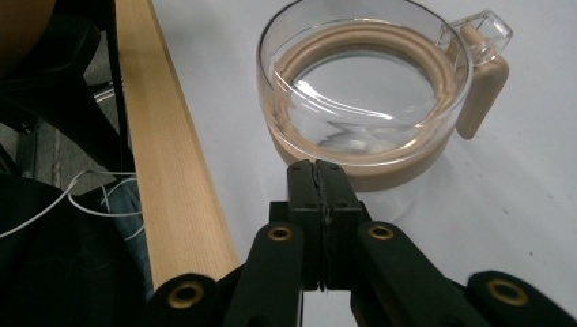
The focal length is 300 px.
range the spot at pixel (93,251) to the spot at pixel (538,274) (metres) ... 0.307
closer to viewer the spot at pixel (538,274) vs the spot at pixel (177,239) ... spot at pixel (538,274)
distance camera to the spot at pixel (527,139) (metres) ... 0.194
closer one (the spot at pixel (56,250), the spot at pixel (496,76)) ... spot at pixel (496,76)
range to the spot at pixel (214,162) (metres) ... 0.228
